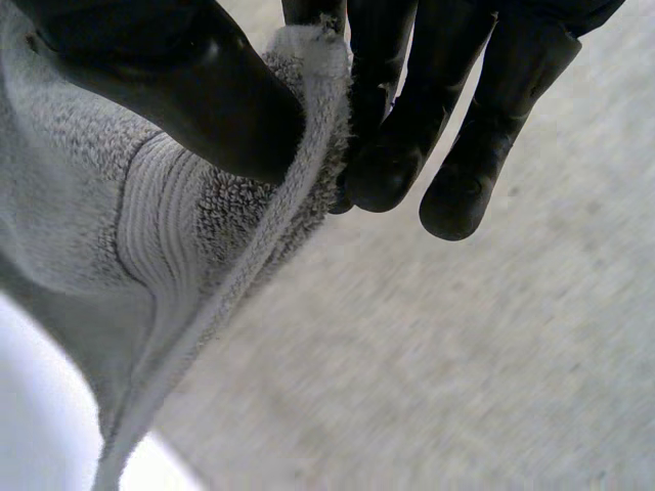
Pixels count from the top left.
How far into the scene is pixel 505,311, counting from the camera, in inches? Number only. 21.5
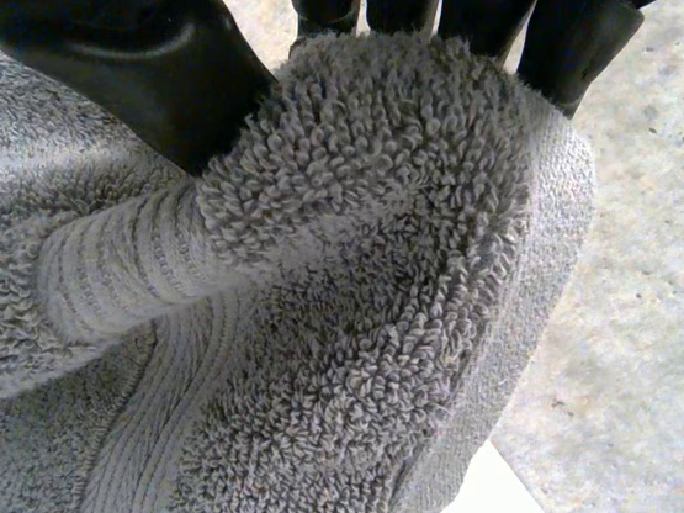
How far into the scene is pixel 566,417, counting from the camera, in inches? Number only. 24.3
